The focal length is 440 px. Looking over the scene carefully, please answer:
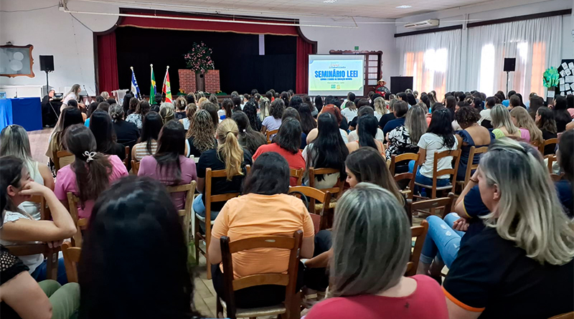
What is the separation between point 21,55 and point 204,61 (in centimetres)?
530

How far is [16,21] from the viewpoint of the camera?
12047 millimetres

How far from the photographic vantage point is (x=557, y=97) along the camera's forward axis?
6242 mm

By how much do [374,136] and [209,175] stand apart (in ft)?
5.85

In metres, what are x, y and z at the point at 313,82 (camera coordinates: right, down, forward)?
(0.89, -2.64, 14.93)

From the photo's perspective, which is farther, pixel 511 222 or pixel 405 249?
pixel 511 222

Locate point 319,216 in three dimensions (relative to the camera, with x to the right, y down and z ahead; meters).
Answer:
(0.19, 0.33, 2.53)

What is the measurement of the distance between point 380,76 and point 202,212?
13.8 m

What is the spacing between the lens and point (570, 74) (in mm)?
10375

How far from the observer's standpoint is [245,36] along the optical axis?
17109mm

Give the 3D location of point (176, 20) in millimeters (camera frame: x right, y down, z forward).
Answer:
(-3403, -4273, 13461)

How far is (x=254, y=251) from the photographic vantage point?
2125 mm

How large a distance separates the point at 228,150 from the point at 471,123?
2.92m

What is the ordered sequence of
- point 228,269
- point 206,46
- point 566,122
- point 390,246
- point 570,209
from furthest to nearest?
point 206,46, point 566,122, point 570,209, point 228,269, point 390,246

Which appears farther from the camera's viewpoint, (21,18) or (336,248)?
(21,18)

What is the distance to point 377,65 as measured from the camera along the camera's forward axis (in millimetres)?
16312

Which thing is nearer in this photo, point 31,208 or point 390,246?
point 390,246

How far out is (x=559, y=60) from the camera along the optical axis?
11.1 m

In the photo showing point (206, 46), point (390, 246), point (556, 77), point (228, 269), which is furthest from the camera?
point (206, 46)

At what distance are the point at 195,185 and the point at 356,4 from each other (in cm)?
1181

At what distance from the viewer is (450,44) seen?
47.5 feet

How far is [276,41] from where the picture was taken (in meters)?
16.9

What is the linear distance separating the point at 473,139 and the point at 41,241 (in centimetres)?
411
